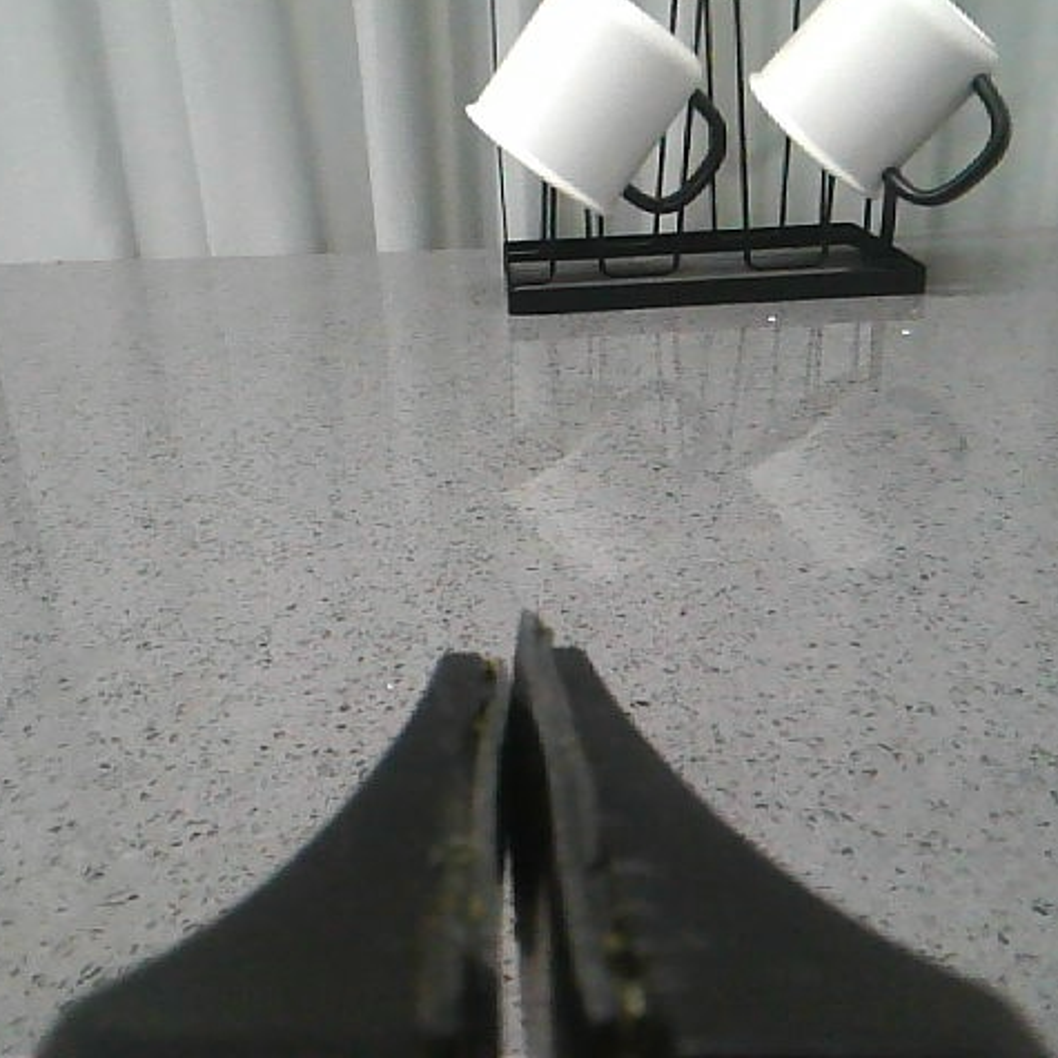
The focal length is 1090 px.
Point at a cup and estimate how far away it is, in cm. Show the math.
Position in the image: (595, 79)
Opposite edges: (517, 40), (711, 179)
Apparent size = sqrt((711 - 517)**2 + (179 - 40)**2) = 239 px
Physical size ~ 12.3 cm
Distance from the camera = focal length * physical size / apparent size = 1090 * 12.3 / 239 = 56.1 cm
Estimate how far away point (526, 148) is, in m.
0.531
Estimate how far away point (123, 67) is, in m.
0.752
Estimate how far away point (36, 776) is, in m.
0.253
